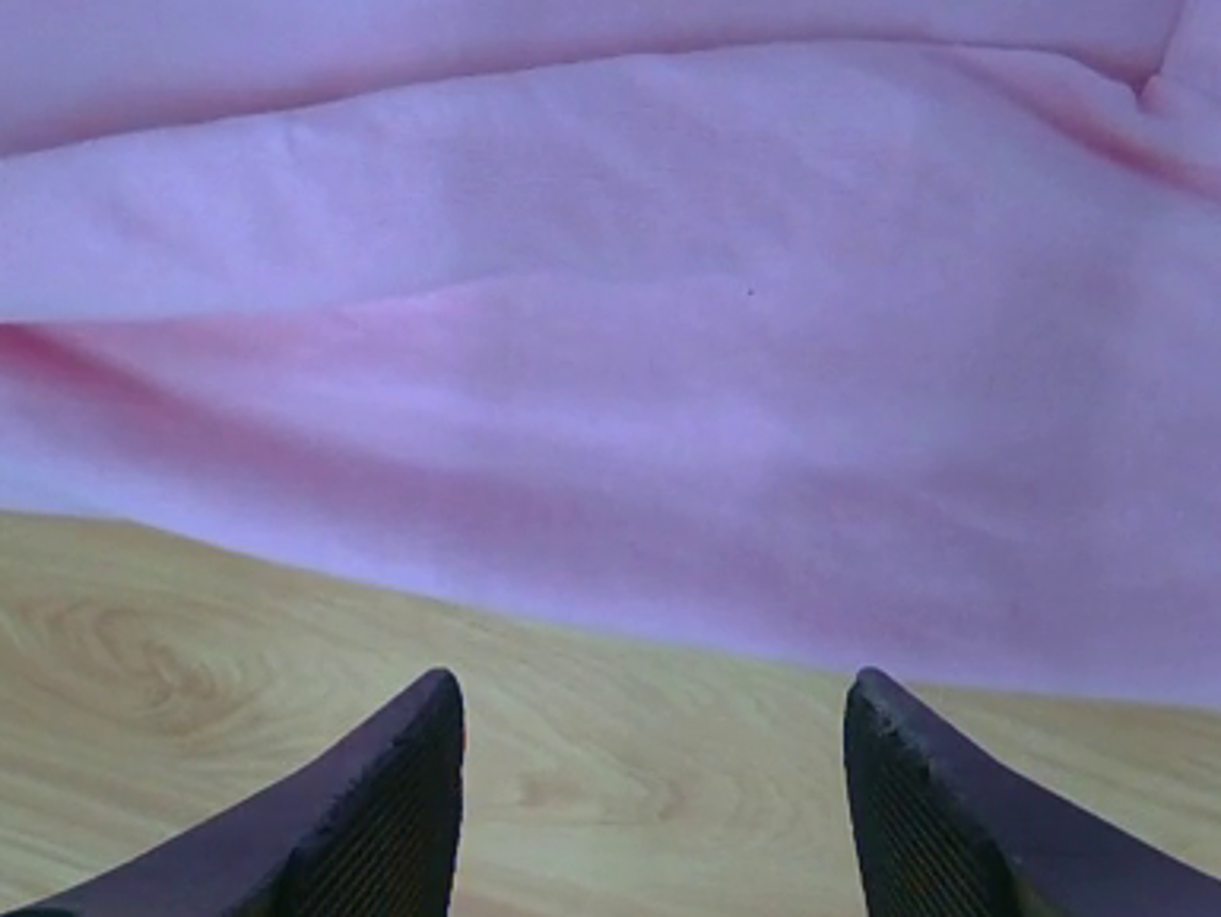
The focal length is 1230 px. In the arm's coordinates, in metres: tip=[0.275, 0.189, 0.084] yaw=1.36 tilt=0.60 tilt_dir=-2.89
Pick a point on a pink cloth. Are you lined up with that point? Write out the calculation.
Pink cloth: at (696, 214)
Where the gripper would land if it went straight down: (776, 535)
Error right in the image ≈ -0.013 m
Error up in the image ≈ 0.052 m
Image right, in the arm's axes = (cos(yaw), sin(yaw)) = (cos(1.36), sin(1.36)) = (0.209, 0.978)
Image up, in the arm's axes = (-sin(yaw), cos(yaw)) = (-0.978, 0.209)
Move = error right × image right + error up × image up = -0.013 × (0.209, 0.978) + 0.052 × (-0.978, 0.209) = (-0.054, -0.002) m
New position = tip + move = (0.275, 0.189) + (-0.054, -0.002) = (0.221, 0.187) m
Distance to move = √((-0.054)² + (-0.002)²) = 0.054 m
Lined up (within 0.02 m)? 0.054 ≥ 0.02, so no
